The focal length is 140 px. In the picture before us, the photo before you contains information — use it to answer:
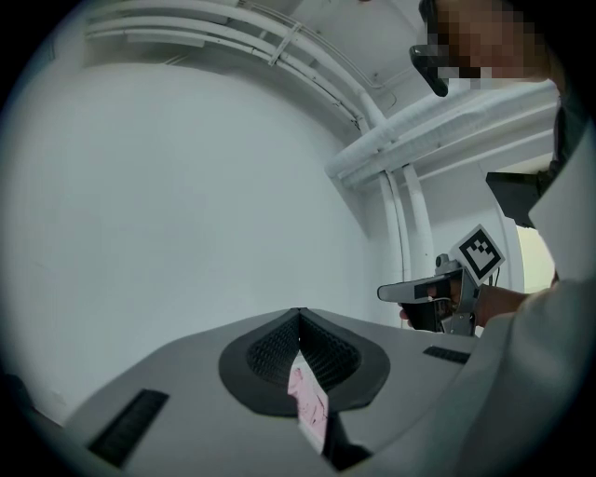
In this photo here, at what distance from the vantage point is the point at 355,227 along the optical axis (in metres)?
1.027

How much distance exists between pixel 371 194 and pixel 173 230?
1384 millimetres

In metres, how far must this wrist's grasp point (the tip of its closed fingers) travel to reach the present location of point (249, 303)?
0.508

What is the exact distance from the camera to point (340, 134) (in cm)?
122.9

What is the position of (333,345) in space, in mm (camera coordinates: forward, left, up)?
(67, -21, -60)

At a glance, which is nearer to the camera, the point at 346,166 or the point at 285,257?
the point at 285,257

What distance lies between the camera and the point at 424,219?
650 mm

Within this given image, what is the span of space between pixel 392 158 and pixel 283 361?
1074 mm

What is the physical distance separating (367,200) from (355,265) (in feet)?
2.021

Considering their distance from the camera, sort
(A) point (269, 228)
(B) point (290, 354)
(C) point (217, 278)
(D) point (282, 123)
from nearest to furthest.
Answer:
1. (B) point (290, 354)
2. (C) point (217, 278)
3. (A) point (269, 228)
4. (D) point (282, 123)

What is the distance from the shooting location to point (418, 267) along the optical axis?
670 millimetres

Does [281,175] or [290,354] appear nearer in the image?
[290,354]

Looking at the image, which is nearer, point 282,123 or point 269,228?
point 269,228

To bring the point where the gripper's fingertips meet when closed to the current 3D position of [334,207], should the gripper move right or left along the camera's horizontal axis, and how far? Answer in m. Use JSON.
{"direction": "right", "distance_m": 0.245}

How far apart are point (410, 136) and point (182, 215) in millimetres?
1227

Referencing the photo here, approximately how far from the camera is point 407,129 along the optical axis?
52.2 cm

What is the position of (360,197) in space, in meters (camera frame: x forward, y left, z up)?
(1.172, -0.567, 0.381)

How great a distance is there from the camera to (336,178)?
1.010m

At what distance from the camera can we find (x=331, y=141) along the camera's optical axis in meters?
1.104

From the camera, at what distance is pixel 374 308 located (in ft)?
3.342

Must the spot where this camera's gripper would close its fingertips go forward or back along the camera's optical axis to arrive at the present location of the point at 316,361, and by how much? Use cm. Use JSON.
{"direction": "back", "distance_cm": 3.1}

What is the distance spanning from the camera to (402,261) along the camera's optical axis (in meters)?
0.748

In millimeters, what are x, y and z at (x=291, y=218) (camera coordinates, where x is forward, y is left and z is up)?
(709, 34, 107)

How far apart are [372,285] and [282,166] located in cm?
111.0

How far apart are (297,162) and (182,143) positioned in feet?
2.059

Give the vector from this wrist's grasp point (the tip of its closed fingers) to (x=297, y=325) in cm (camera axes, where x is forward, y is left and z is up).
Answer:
(-1.3, 0.8, -1.2)

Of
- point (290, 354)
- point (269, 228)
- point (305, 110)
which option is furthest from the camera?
point (305, 110)
